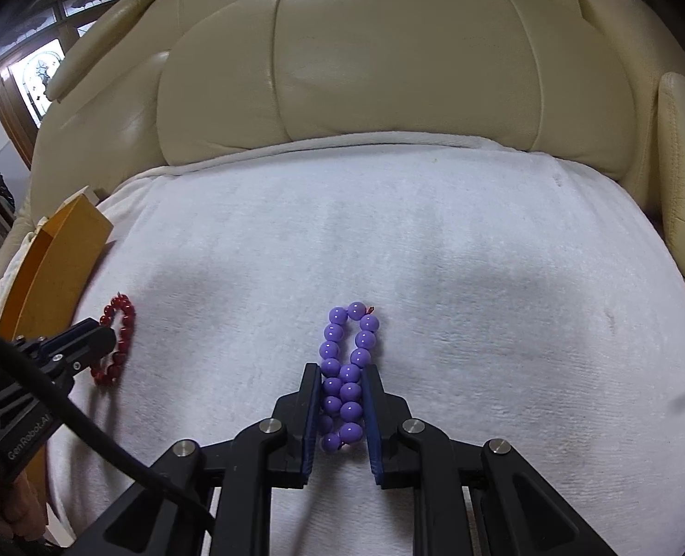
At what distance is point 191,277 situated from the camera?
0.18 metres

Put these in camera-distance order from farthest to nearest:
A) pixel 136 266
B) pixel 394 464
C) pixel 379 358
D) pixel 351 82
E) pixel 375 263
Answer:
pixel 351 82 > pixel 136 266 > pixel 375 263 > pixel 379 358 > pixel 394 464

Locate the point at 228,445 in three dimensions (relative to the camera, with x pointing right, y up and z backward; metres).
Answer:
(-0.033, -0.048, -0.067)

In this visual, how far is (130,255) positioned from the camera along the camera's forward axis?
0.22 metres

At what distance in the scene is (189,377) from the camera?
130 millimetres

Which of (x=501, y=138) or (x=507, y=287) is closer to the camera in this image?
(x=507, y=287)

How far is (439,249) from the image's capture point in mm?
160

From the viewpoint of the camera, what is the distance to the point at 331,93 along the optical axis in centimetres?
24.1

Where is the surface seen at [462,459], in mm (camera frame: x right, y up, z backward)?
(34, -50, -62)

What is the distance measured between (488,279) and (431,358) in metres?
0.06

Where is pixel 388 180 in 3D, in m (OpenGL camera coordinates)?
(0.035, 0.076, -0.209)

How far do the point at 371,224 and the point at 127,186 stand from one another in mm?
417

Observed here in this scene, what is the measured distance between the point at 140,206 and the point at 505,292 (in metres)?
0.39

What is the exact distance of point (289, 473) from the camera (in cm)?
6.0

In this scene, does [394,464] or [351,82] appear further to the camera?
[351,82]

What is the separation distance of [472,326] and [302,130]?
25.0cm

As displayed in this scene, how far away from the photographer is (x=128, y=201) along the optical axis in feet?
1.01

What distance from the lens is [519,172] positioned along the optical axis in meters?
0.20

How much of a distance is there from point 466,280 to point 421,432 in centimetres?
9.7

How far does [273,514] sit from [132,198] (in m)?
0.41

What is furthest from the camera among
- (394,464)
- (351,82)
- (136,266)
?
(351,82)

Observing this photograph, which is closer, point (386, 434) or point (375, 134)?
point (386, 434)

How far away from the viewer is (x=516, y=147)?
0.24 metres
